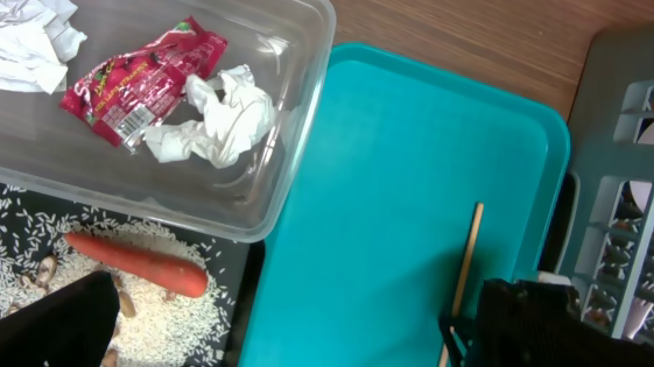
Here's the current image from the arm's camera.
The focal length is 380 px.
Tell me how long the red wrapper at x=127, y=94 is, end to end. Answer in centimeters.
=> 12.2
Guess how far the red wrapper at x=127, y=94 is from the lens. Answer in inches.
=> 12.7
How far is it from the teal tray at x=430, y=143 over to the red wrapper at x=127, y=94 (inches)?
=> 11.7
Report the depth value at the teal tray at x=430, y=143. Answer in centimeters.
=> 39.8
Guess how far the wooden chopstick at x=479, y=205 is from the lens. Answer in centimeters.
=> 41.1
